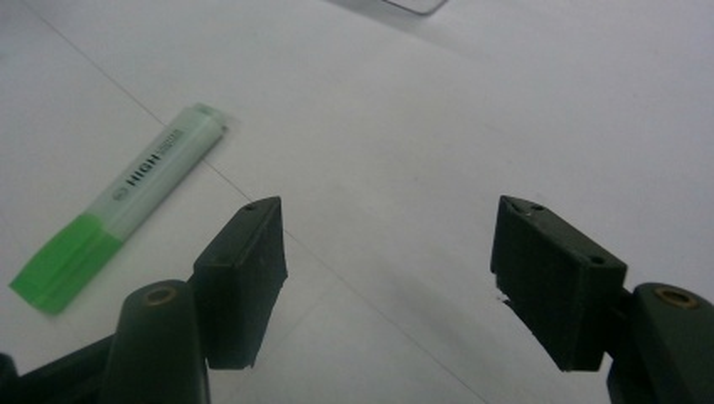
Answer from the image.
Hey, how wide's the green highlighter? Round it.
about 2 cm
